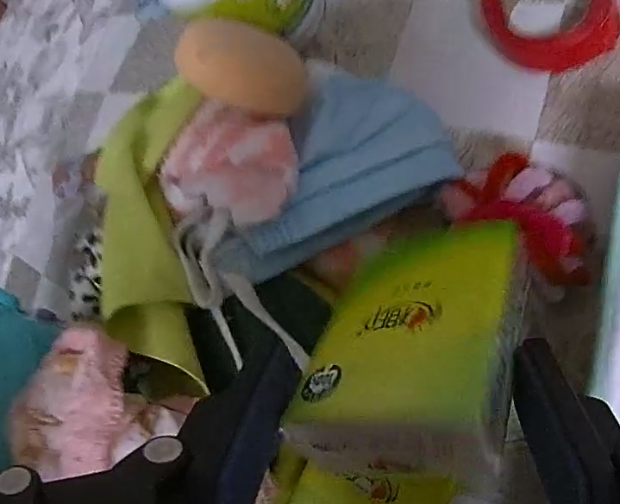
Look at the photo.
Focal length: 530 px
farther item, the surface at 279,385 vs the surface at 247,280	the surface at 247,280
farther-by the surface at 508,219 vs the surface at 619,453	7.4 centimeters
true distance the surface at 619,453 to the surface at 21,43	56.4 centimeters
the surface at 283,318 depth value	15.9 centimeters
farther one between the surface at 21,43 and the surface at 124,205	the surface at 21,43
